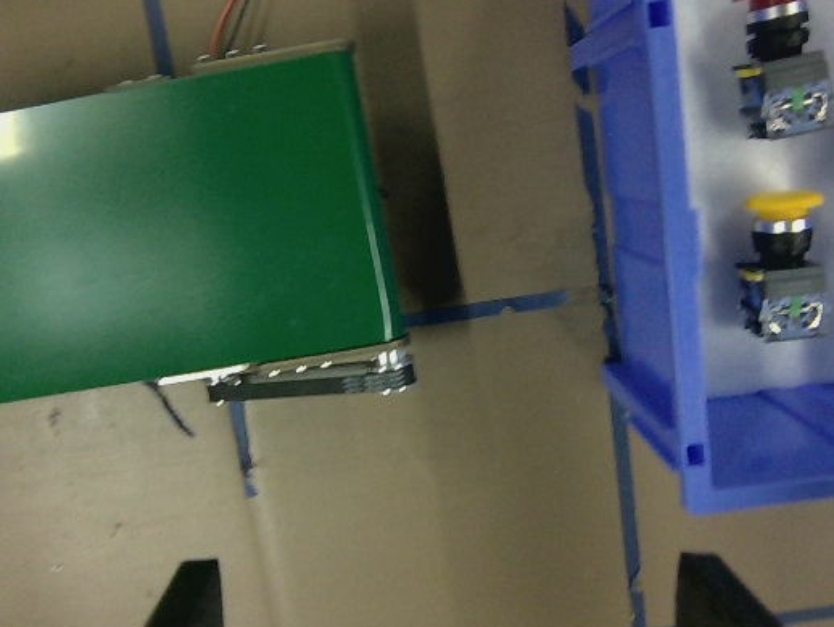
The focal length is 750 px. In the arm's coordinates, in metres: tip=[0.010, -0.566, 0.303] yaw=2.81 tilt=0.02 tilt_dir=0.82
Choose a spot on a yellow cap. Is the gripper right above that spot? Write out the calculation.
Yellow cap: at (789, 205)
Spot straight below the gripper: (417, 339)
Gap right in the picture ≈ 0.192 m
Gap up in the picture ≈ 0.076 m
Picture right, in the arm's axes = (cos(yaw), sin(yaw)) = (cos(2.81), sin(2.81)) = (-0.946, 0.326)
Picture up, in the arm's axes = (-sin(yaw), cos(yaw)) = (-0.326, -0.946)
Move = gap right × picture right + gap up × picture up = 0.192 × (-0.946, 0.326) + 0.076 × (-0.326, -0.946) = (-0.206, -0.009) m
New position = tip + move = (0.010, -0.566) + (-0.206, -0.009) = (-0.196, -0.575) m
Length of the move = √((-0.206)² + (-0.009)²) = 0.206 m
Lined up (within 0.02 m)? 0.206 ≥ 0.02, so no
